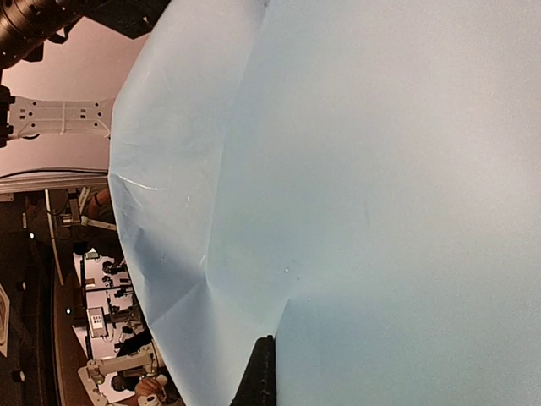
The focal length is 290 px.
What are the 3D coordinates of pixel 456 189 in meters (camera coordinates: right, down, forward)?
(0.061, -0.004, 0.083)

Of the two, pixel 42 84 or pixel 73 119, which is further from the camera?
pixel 42 84

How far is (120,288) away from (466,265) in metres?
3.99

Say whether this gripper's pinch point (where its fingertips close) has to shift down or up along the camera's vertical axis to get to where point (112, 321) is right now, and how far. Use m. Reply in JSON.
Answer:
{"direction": "down", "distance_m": 1.463}

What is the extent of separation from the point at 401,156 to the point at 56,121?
493mm

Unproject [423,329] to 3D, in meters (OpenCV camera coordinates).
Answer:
(0.055, 0.046, 0.088)

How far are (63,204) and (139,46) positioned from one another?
1.881 feet

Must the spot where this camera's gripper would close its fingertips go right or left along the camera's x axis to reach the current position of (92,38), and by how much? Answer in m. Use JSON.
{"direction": "left", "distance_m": 0.427}

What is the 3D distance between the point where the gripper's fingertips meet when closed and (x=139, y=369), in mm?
1032

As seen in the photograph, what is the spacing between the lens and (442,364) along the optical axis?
0.270ft

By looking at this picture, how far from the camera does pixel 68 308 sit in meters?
3.27

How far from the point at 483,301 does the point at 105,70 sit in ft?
2.61

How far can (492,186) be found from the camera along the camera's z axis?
76 mm

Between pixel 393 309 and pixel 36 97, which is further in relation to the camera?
pixel 36 97

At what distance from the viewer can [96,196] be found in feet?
3.74

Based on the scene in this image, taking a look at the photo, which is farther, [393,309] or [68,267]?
[68,267]

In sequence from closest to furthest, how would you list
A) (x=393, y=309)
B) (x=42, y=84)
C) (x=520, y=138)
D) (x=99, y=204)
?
(x=520, y=138), (x=393, y=309), (x=42, y=84), (x=99, y=204)

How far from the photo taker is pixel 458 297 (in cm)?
8.2

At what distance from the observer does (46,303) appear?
10.702ft

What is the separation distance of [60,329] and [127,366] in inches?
147.37

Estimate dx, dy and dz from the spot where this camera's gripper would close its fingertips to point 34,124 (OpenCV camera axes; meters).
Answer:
(-0.380, -0.174, 0.247)

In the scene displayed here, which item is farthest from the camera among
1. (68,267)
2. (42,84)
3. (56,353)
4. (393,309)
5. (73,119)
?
(56,353)

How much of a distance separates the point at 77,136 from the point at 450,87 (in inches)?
32.09

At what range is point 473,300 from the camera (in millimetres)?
78

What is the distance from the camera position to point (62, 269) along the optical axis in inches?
33.03

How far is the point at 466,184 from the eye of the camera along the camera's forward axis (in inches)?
3.19

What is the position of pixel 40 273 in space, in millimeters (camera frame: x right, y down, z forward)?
(-3638, 1135, 3435)
